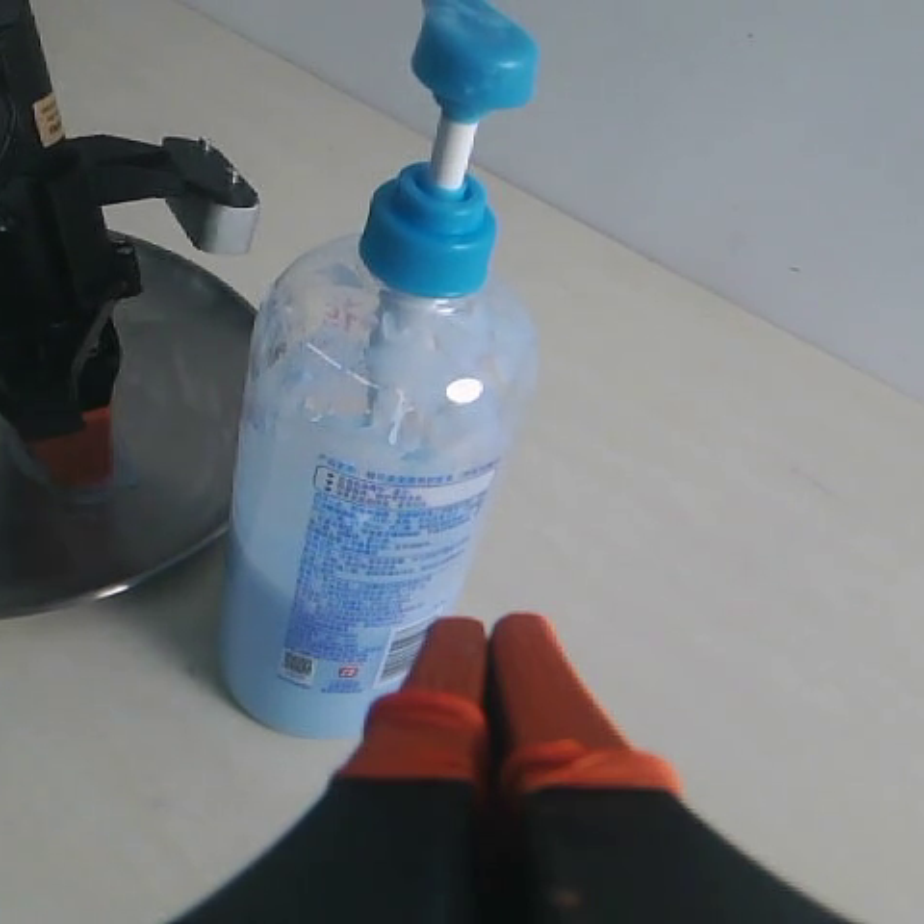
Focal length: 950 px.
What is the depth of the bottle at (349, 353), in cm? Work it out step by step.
Actual size ≈ 8.1 cm
Edges: (256, 320), (521, 414)
Size in the image = √((521 - 256)² + (414 - 320)²) = 281 px
Distance = focal length × actual size / size in the image = 950 × 8.1 / 281 = 27.4 cm
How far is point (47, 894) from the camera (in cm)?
30.5
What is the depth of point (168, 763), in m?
0.343
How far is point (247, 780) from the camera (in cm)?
34.5
